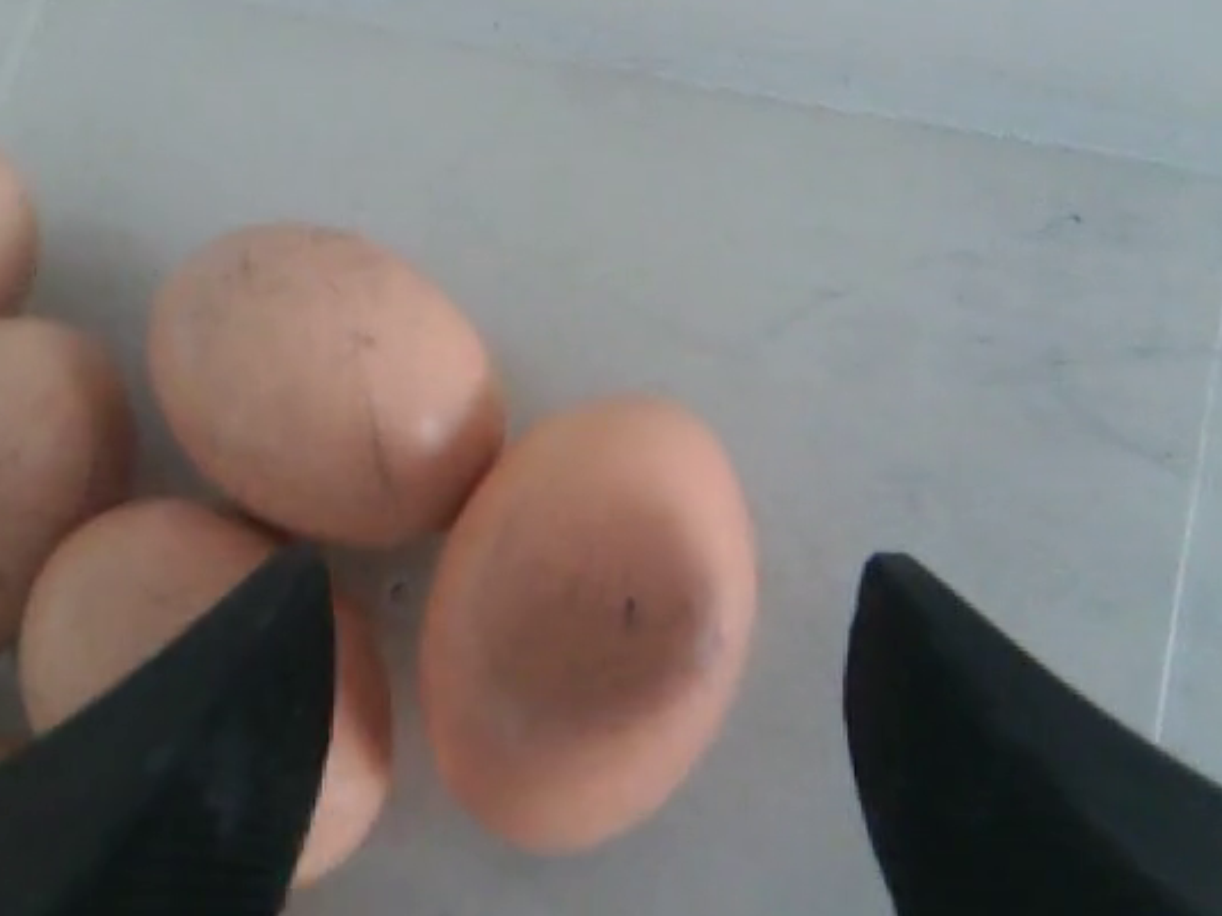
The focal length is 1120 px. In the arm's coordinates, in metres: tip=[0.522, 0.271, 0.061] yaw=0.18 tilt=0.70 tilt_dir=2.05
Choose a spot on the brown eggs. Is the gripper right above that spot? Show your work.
Brown eggs: at (590, 617)
Where the gripper would land: (620, 633)
Error right in the picture ≈ -0.004 m
Error up in the picture ≈ 0.002 m
Picture right, in the arm's axes = (cos(yaw), sin(yaw)) = (cos(0.18), sin(0.18)) = (0.984, 0.179)
Picture up, in the arm's axes = (-sin(yaw), cos(yaw)) = (-0.179, 0.984)
Move = error right * picture right + error up * picture up = -0.004 * (0.984, 0.179) + 0.002 * (-0.179, 0.984) = (-0.004, 0.001) m
Goal = tip + move = (0.522, 0.271) + (-0.004, 0.001) = (0.518, 0.272) m
Distance to move = sqrt((-0.004)^2 + 0.001^2) = 0.004 m
Lined up (within 0.02 m)? 0.004 < 0.02, so yes
